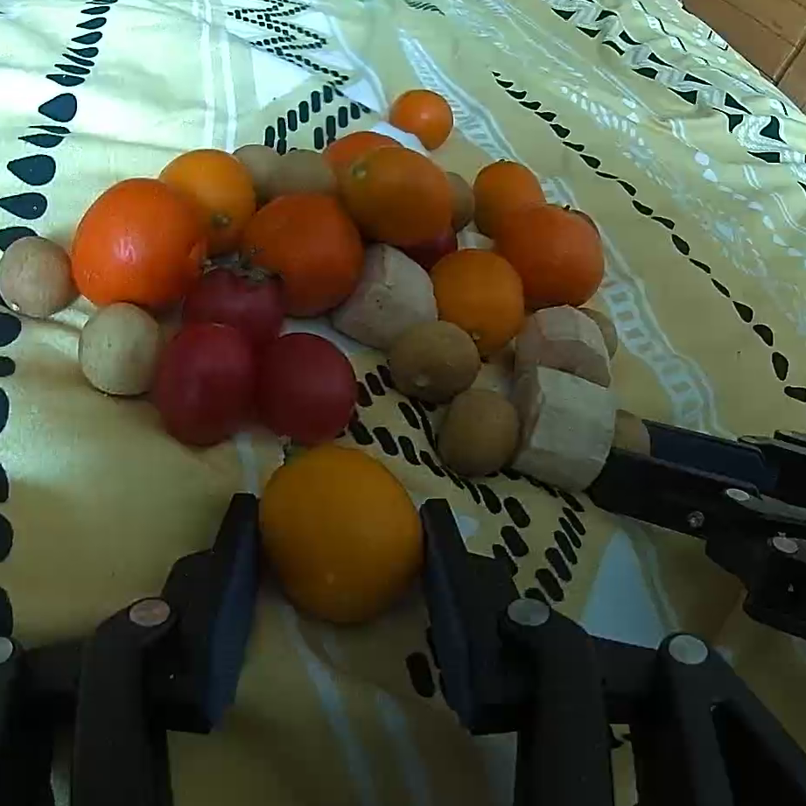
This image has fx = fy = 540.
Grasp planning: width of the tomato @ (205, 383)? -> 2.4cm.
